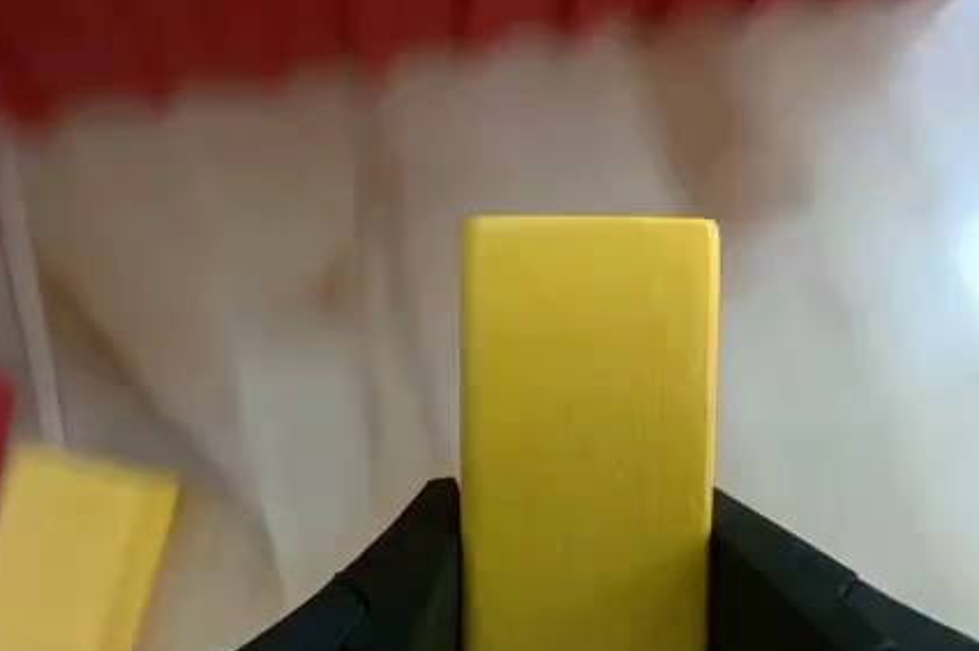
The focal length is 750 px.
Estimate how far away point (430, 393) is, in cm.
21.3
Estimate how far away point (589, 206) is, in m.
0.230
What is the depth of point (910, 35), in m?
0.259
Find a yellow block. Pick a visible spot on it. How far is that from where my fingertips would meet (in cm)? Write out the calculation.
Where the fingertips would meet: at (585, 521), depth ~ 10.9 cm
Yellow block: at (589, 289), depth ~ 8.6 cm
Ahead = object depth - fingertip depth = 8.6 - 10.9 = -2.3 cm
Right of the fingertips ~ -0.2 cm
Down from the fingertips ~ -3.0 cm
Distance = sqrt(ahead**2 + right**2 + down**2) = sqrt((-2.3)**2 + (-0.2)**2 + (-3.0)**2) = 3.8 cm
